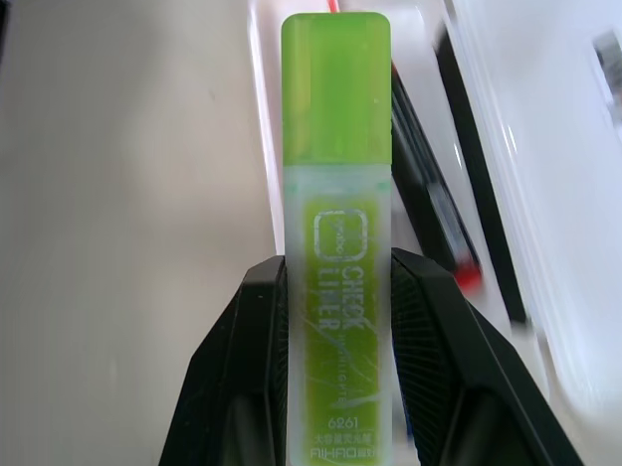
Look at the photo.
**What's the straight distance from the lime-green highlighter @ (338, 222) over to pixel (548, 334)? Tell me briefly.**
About 11.9 cm.

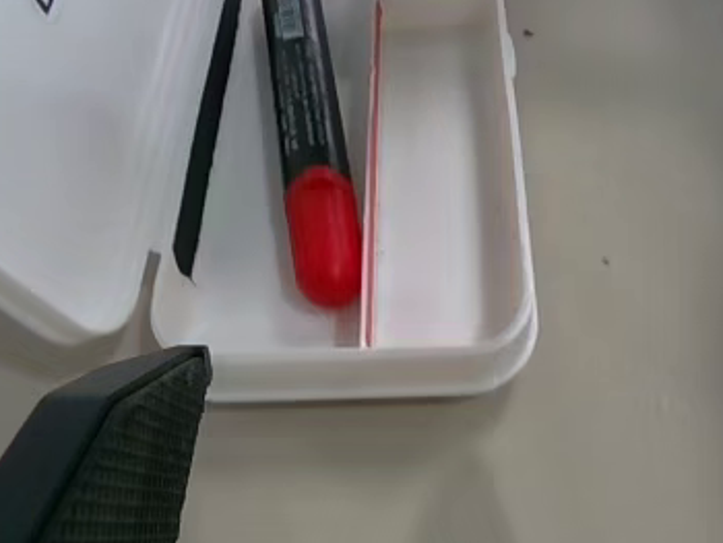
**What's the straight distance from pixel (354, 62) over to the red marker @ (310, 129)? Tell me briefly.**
About 4.3 cm.

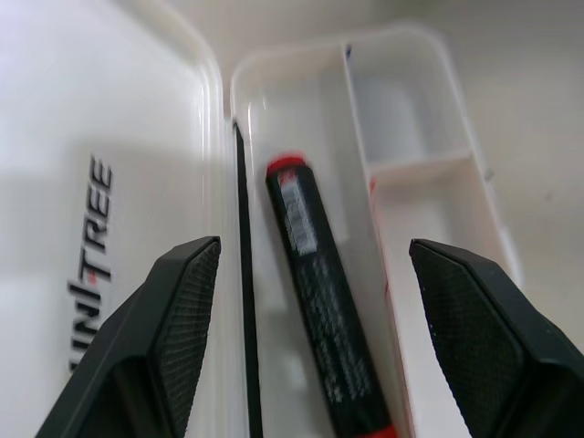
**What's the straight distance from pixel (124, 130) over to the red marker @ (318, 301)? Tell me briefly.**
About 8.0 cm.

